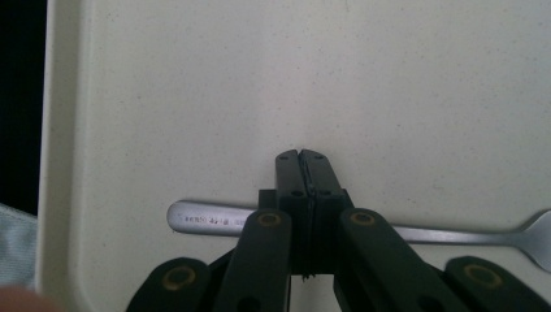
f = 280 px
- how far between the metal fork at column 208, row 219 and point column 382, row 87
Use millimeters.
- 86 mm
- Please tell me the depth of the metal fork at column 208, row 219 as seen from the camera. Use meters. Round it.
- 0.12 m
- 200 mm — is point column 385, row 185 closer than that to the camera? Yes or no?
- yes
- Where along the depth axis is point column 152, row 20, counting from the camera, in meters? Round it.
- 0.12 m
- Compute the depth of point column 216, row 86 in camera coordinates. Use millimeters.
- 116 mm
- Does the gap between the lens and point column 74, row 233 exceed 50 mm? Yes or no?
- yes
